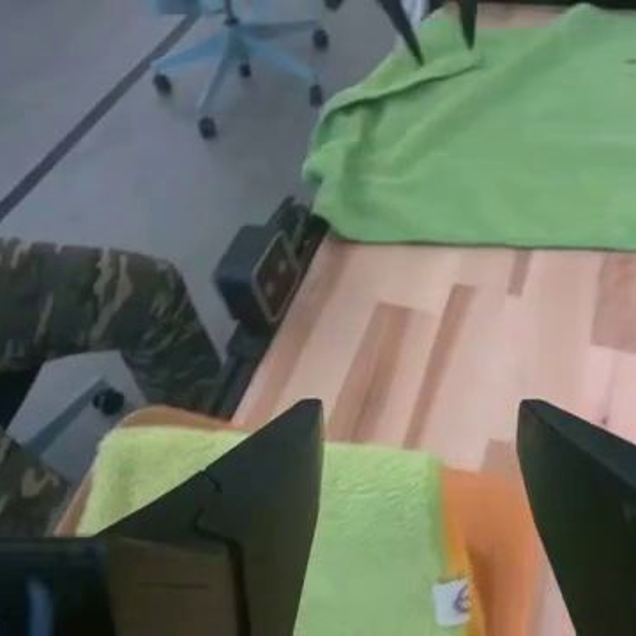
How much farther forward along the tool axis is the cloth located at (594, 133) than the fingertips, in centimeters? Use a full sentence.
In the gripper's forward direction, the gap from the tips to the cloth located at (594, 133) measures 37.1 cm.
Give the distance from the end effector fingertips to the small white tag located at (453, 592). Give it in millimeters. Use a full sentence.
The straight-line distance between the gripper tips and the small white tag located at (453, 592) is 132 mm.
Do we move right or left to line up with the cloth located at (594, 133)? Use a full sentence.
To reach the cloth located at (594, 133), the hand has to go right.
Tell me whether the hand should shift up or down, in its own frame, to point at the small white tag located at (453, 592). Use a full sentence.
For pointing at the small white tag located at (453, 592), the required vertical shift in the gripper's frame is down.
